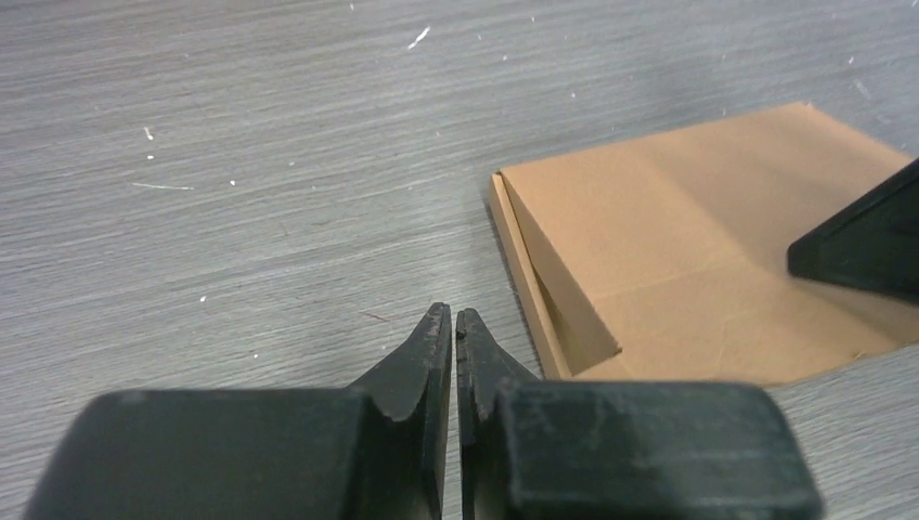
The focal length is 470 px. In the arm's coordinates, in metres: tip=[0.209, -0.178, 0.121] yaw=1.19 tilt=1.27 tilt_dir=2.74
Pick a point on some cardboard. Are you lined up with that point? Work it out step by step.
Cardboard: at (652, 222)
Where the gripper would land, going straight down: (440, 374)
Gap right in the picture ≈ 0.091 m
Gap up in the picture ≈ 0.057 m
Picture right, in the arm's axes = (cos(yaw), sin(yaw)) = (cos(1.19), sin(1.19)) = (0.372, 0.928)
Picture up, in the arm's axes = (-sin(yaw), cos(yaw)) = (-0.928, 0.372)
Move = gap right × picture right + gap up × picture up = 0.091 × (0.372, 0.928) + 0.057 × (-0.928, 0.372) = (-0.019, 0.106) m
Goal = tip + move = (0.209, -0.178) + (-0.019, 0.106) = (0.190, -0.072) m
Length of the move = √((-0.019)² + 0.106²) = 0.108 m
Lined up (within 0.02 m)? 0.108 ≥ 0.02, so no
